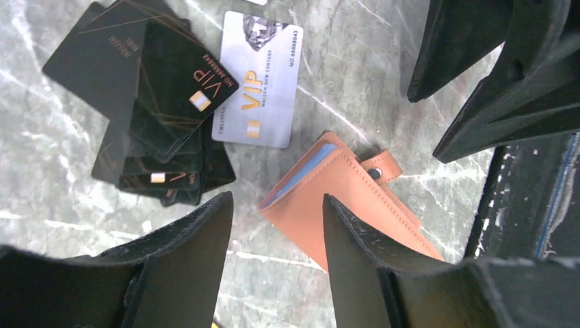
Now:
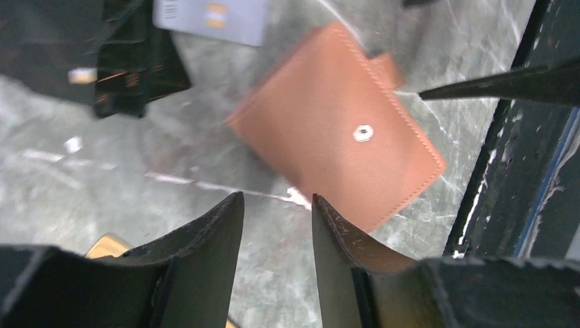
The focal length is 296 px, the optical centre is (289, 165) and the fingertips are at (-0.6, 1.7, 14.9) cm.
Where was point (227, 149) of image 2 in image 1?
[260, 226]
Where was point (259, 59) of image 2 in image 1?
[285, 157]
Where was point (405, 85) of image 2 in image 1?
[403, 171]
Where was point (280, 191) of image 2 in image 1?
[303, 258]
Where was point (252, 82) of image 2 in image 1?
[279, 175]
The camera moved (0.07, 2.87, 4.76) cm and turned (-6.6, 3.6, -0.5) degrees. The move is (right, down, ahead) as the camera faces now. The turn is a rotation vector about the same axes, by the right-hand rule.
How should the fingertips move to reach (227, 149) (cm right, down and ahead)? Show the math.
Match in image 1: (260, 226)
Lens distortion: small
Corrected for the turn = (260, 226) rotated by (6.6, -3.6, 0.5) degrees = (241, 191)
Disparity in y = 191 - 149 = 42 px
Pixels from centre = 191 - 165 = 26 px
Depth = (focal length * move down - pixels from centre * move ahead) / disparity = (296 * 2.87 - 26 * 4.76) / 42 = (849.52 - 123.76) / 42 = 725.76 / 42 = 17.3 cm
Right of the camera = (x - centre x) * depth / focal length = (227 - 289) * 17.3 / 296 = -3.6 cm
Down from the camera = (y - centre y) * depth / focal length = (149 - 165) * 17.3 / 296 = -0.9 cm
From the fingertips = (right, down, depth) - fingertips = (-3.6, -0.9, 17.3) - (-0.6, 1.7, 14.9) = (-3.0, -2.6, 2.4) cm
Is that point where the fingertips would close? no
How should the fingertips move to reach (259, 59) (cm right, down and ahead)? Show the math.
Match in image 1: (285, 157)
Lens distortion: small
Corrected for the turn = (285, 157) rotated by (6.6, -3.6, 0.5) degrees = (266, 122)
Disparity in y = 122 - 59 = 63 px
Pixels from centre = 122 - 165 = -43 px
Depth = (focal length * move down - pixels from centre * move ahead) / disparity = (296 * 2.87 - (-43) * 4.76) / 63 = (849.52 - (-204.68)) / 63 = 1054.2 / 63 = 16.7 cm
Right of the camera = (x - centre x) * depth / focal length = (259 - 289) * 16.7 / 296 = -1.7 cm
Down from the camera = (y - centre y) * depth / focal length = (59 - 165) * 16.7 / 296 = -6.0 cm
From the fingertips = (right, down, depth) - fingertips = (-1.7, -6.0, 16.7) - (-0.6, 1.7, 14.9) = (-1.1, -7.7, 1.8) cm
Is that point where the fingertips would close? no
